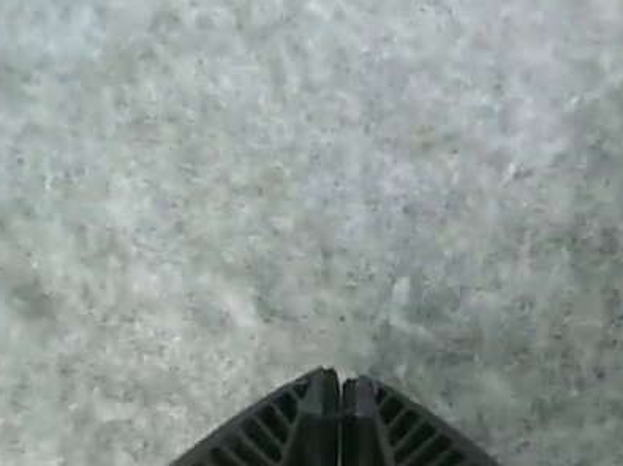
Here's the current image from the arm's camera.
**Question:** Let me know the depth of the spot at (146, 188). Report lengths in cm. Reply in plain English.
**Answer:** Maybe 15.0 cm.

**Question:** Compute the depth of the spot at (24, 214) in camera coordinates. Report lengths in cm. Reply in plain English.
**Answer:** It's roughly 15.3 cm from the lens.

**Question:** what is distance of the spot at (124, 73) to the camera
Report lengths in cm. Reply in plain English.
**Answer:** That's 15.6 cm.

**Question:** Find the distance between the spot at (38, 264) and the camera. Report lengths in cm. Reply in plain English.
**Answer:** Roughly 15.1 cm from the viewpoint.

